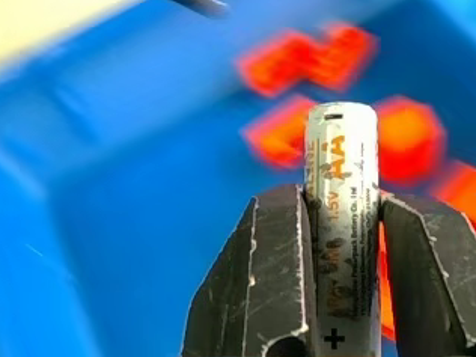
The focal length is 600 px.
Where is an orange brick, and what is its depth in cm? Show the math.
Location: (410, 128)
Opposite edges: (410, 100), (414, 185)
Size in the image = sqrt((414 - 410)^2 + (185 - 100)^2) = 85 px
Physical size: about 3.2 cm
Depth = focal length * physical size / size in the image = 600 * 3.2 / 85 = 22.6 cm
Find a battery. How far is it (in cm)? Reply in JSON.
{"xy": [341, 128], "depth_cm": 10.6}
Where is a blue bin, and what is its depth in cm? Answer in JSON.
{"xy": [95, 172], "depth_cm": 27.2}
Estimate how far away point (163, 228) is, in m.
0.248
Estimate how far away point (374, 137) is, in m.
0.109
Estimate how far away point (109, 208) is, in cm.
26.1
